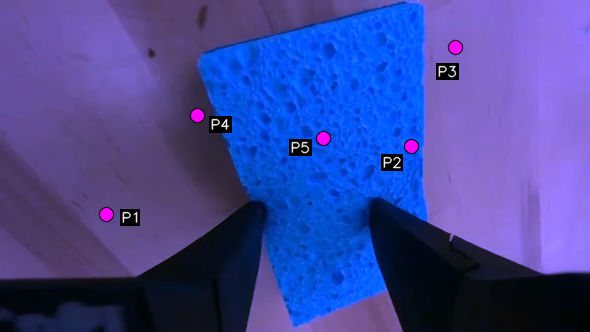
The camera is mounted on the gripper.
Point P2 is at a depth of 3.8 in.
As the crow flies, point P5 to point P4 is 1.6 in.
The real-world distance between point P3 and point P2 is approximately 1.7 in.
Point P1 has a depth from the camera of 3.8 in.
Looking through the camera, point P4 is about 3.7 in away.
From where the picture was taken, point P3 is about 4.2 in away.
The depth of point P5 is 3.5 in.
